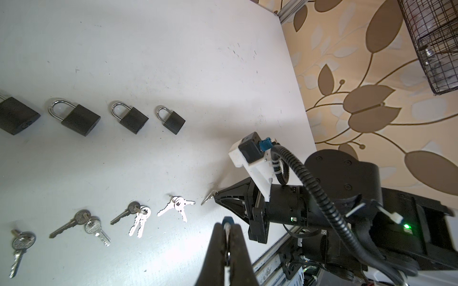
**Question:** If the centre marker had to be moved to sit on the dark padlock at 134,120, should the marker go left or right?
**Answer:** left

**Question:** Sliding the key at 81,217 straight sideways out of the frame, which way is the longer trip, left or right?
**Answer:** right

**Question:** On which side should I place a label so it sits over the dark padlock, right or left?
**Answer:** left

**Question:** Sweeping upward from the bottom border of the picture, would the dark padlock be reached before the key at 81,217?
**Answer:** no

